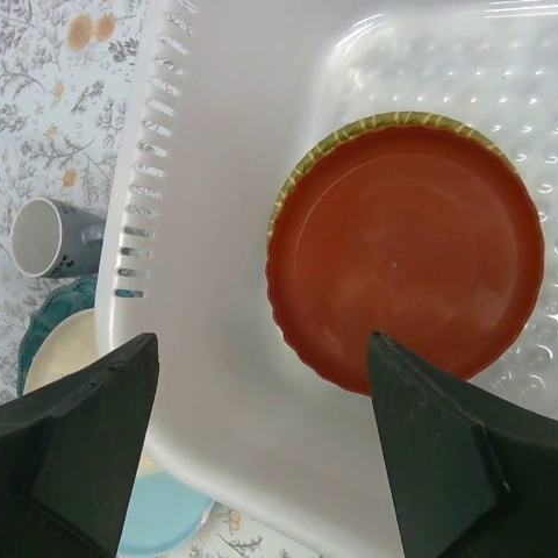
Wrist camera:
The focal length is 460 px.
Q1. How far is the yellow plate located at (x=358, y=128) in front of your fingers, counting only the direction they point? Tell me briefly.
A1. Looks like 0.206 m.

Q2. What's the lateral misalignment of the yellow plate located at (x=358, y=128) relative to the jaws? Tell me briefly.
A2. 0.064 m to the right.

